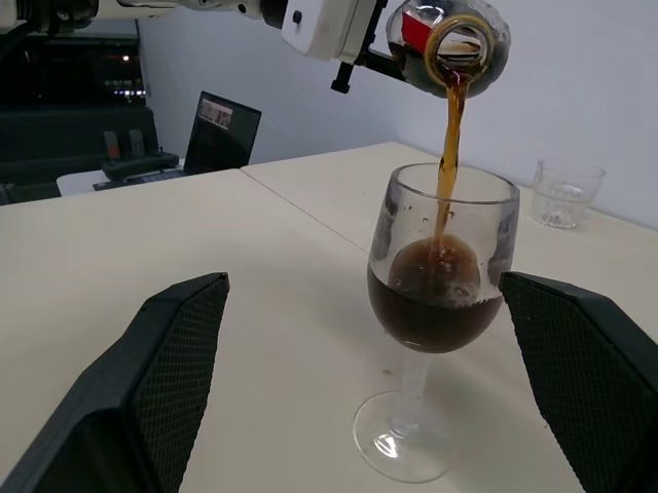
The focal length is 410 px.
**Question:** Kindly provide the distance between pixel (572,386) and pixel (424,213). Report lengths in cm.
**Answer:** Straight line: 12.2 centimeters.

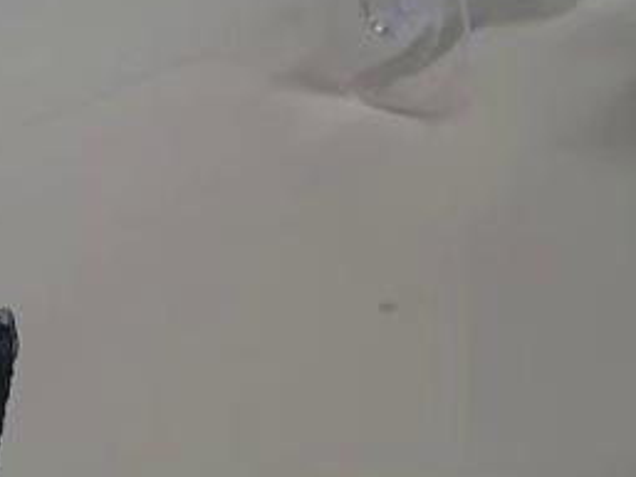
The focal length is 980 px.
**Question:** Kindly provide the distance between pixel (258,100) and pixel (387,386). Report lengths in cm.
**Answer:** Straight line: 15.5 centimeters.

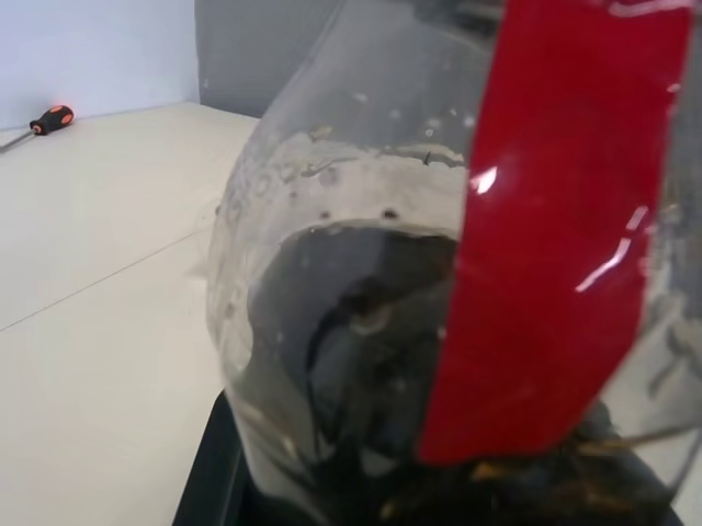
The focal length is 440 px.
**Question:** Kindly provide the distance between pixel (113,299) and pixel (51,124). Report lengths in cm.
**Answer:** Straight line: 40.4 centimeters.

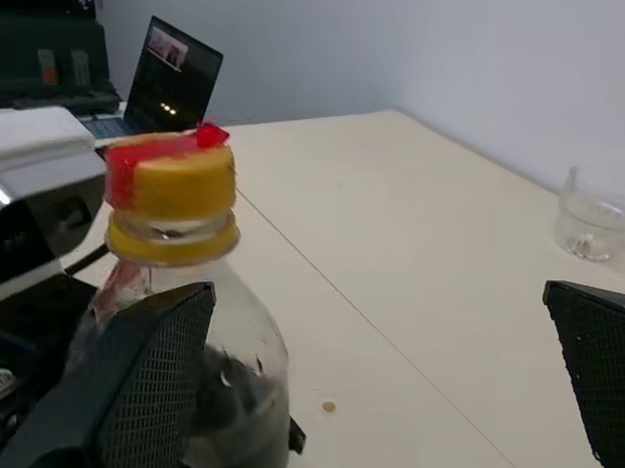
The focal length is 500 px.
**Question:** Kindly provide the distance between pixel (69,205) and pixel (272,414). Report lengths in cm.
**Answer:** Straight line: 8.3 centimeters.

